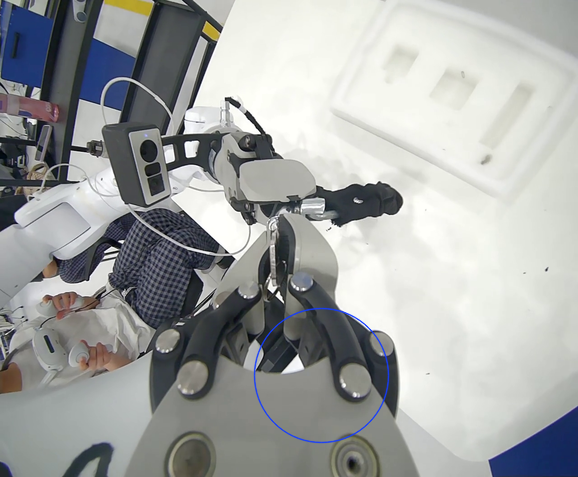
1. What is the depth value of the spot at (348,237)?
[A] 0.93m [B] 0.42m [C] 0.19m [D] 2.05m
B
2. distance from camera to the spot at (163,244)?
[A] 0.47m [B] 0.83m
B
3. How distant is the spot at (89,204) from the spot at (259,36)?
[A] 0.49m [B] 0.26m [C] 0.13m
A
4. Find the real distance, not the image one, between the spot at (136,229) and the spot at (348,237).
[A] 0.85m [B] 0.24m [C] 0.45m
A
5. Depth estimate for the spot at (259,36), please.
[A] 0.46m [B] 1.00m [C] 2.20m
A
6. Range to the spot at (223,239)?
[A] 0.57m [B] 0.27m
A
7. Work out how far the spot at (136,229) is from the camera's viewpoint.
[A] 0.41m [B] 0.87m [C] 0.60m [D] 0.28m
B
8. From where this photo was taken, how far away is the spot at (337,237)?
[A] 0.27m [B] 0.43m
B
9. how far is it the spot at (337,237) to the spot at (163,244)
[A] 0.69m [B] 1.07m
A
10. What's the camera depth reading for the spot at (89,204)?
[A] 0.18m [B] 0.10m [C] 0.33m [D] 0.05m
C
